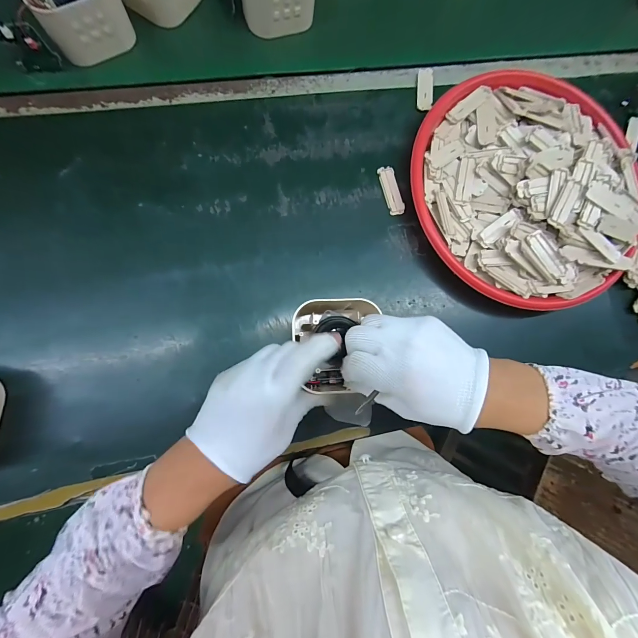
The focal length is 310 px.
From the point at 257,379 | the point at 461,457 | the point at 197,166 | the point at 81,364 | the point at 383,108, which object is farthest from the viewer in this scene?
the point at 461,457

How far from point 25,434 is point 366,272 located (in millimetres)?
388

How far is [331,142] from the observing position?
37.2cm

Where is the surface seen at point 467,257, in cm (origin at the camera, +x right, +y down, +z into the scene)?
(17.6, -7.3, 36.3)

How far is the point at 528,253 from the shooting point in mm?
349

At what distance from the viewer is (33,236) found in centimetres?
31.6

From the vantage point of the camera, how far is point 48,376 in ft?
1.004

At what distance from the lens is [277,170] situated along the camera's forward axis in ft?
1.182

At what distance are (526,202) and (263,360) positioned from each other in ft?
1.125

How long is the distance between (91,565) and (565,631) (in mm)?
305

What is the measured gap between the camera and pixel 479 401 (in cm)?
22.3

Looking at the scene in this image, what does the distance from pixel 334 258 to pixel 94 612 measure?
0.366 meters

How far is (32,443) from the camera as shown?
0.299 m

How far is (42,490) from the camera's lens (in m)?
0.296

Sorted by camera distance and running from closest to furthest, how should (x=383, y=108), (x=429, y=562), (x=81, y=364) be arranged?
1. (x=429, y=562)
2. (x=81, y=364)
3. (x=383, y=108)

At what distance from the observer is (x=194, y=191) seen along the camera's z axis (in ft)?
1.137

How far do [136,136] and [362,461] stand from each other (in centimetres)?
42.3

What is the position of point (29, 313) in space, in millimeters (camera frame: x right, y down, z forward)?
(-291, -6, 307)

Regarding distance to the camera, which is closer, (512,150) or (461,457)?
(512,150)

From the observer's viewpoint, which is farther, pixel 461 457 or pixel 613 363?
pixel 461 457

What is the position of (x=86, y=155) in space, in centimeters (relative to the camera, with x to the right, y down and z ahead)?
(-25.7, -18.0, 33.8)

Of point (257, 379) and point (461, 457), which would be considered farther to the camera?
point (461, 457)

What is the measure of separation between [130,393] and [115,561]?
14.2 cm
